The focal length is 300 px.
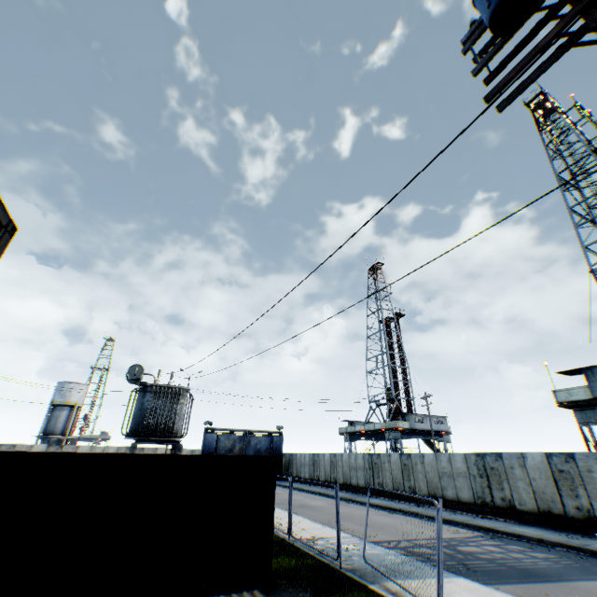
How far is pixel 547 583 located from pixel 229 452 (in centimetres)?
3641

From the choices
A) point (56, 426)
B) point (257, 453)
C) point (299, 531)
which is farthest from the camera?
point (56, 426)

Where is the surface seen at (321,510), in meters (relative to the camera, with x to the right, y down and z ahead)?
(1.53, 14.21, 19.98)

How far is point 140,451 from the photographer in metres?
32.3

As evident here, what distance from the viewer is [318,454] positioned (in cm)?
3559

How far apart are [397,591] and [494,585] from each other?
3435mm

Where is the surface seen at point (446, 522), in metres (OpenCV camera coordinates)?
(8.40, 12.74, 16.95)

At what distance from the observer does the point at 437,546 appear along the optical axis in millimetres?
6883

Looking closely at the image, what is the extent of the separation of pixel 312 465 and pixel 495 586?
1194 inches

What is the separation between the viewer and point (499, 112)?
4.16 metres

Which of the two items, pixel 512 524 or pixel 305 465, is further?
pixel 305 465

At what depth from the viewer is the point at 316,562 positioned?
33.2 feet

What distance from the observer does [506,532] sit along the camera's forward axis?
14352 mm

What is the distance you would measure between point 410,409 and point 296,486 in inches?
841

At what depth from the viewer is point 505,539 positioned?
13.6 metres

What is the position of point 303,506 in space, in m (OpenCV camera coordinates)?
(0.37, 15.09, 21.70)

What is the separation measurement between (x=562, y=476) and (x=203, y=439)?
35704mm

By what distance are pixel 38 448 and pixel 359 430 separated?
36922 millimetres

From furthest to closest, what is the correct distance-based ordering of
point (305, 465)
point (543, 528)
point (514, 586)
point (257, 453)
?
point (257, 453) > point (305, 465) > point (543, 528) > point (514, 586)

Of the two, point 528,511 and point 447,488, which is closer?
point 528,511

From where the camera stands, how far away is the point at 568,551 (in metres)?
12.0

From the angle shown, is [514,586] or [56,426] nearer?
[514,586]

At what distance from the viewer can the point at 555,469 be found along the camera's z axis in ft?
51.1
